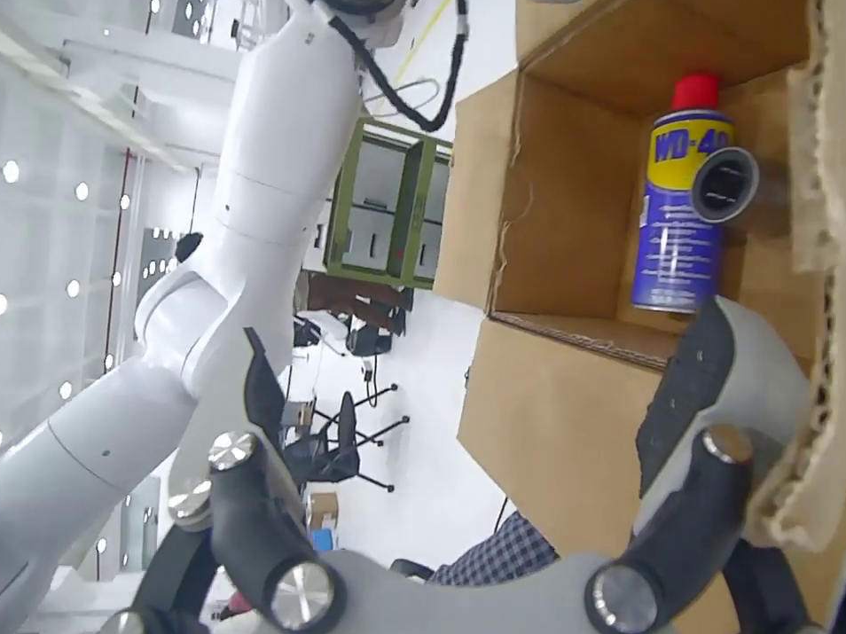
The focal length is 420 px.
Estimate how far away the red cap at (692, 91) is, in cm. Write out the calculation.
True span ≈ 3.6 cm
Edges: (674, 92), (718, 90)
Apparent span = √((718 − 674)² + (92 − 90)²) = 44 px
Depth = focal length × true span / apparent span = 420 × 3.6 / 44 = 34.4 cm
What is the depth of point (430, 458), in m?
2.361
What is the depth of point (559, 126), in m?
0.406
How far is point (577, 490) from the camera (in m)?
0.247
